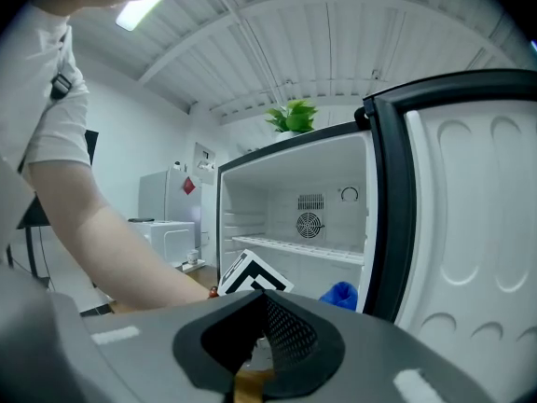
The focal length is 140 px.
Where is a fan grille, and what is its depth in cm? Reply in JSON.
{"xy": [309, 223], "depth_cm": 43.0}
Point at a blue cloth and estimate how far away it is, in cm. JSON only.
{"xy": [341, 296], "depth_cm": 19.7}
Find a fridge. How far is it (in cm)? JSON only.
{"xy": [170, 194], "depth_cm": 120.3}
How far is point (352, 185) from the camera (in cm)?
34.7
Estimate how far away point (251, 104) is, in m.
1.986
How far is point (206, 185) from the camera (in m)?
2.235
